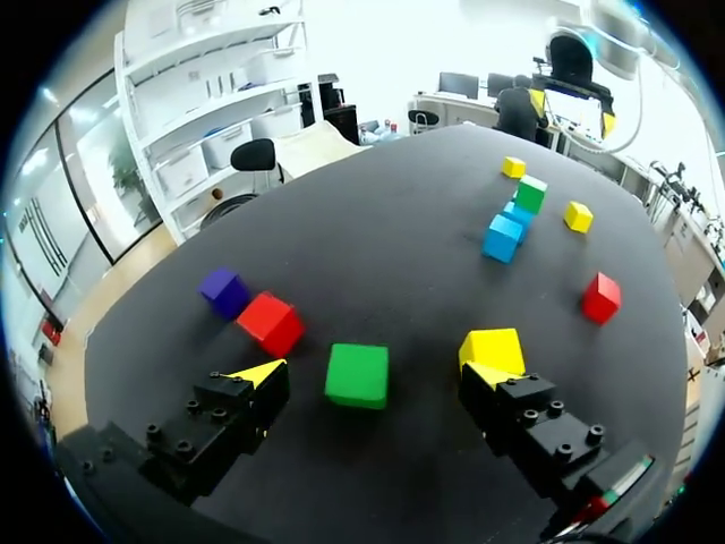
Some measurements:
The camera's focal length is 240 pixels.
Is the spot at column 433, row 160 further back in the scene than the spot at column 492, row 103? Write 1 for yes and 0 for no. Answer: 0
What's the camera's distance to the spot at column 450, row 422 in cm? Answer: 11.9 centimetres
Which is closer: the spot at column 392, row 461, the spot at column 474, row 93? Answer: the spot at column 392, row 461
Is the separation between the spot at column 471, row 379 and the camera under 6.9 centimetres? Write 1 for yes and 0 for no. Answer: 0
need distance the spot at column 471, row 379 to the spot at column 492, row 103
In cm, please. Answer: 307.8 centimetres
Tell me how far into the scene the spot at column 347, row 133 sits, measured from the camera. In cm, please. Answer: 161.4 centimetres
Work out how far the spot at column 392, row 461 is from the spot at column 433, row 160. In cm, please. Answer: 44.3 centimetres
Measure how far the spot at column 474, row 93 and the spot at column 450, row 422 are from each other. In cm, please. Answer: 338.8 centimetres
